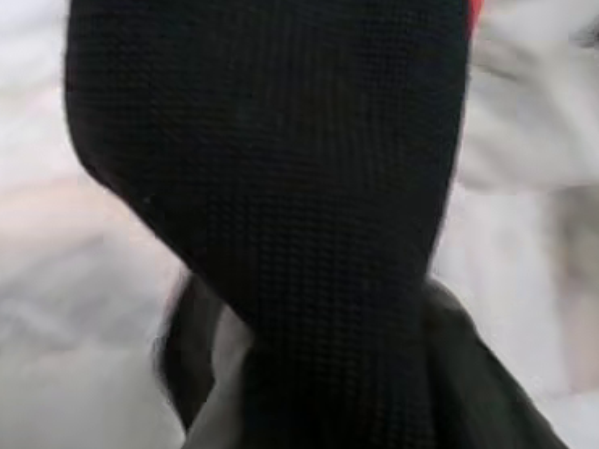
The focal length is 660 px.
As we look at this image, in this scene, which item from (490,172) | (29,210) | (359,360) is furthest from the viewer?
(490,172)

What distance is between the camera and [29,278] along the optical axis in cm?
76.7

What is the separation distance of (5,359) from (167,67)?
754mm

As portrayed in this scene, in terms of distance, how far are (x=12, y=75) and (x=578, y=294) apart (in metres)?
0.857

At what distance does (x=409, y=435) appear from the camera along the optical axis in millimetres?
58

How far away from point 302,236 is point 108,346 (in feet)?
2.460

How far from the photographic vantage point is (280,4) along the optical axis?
64mm

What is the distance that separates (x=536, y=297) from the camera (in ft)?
3.079

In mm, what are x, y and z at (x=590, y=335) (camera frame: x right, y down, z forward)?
(413, 159, 939)

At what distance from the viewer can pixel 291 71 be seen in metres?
0.063

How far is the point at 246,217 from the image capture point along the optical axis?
59 millimetres

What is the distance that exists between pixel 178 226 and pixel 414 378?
1.01 inches

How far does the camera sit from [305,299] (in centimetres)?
5.9

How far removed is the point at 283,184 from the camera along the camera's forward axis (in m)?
0.059

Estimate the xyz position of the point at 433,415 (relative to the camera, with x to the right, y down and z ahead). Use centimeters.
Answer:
(1.2, 1.8, 6.0)

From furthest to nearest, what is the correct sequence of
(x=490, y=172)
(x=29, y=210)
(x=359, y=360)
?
(x=490, y=172) → (x=29, y=210) → (x=359, y=360)

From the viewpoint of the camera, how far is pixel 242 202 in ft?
0.193

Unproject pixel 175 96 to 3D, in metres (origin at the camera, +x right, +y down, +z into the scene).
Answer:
(-0.012, -0.012, 0.060)

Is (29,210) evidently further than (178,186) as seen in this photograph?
Yes

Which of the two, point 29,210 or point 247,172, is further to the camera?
point 29,210

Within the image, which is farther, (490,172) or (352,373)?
(490,172)

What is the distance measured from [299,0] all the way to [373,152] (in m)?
0.017

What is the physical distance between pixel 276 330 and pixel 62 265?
2.570ft
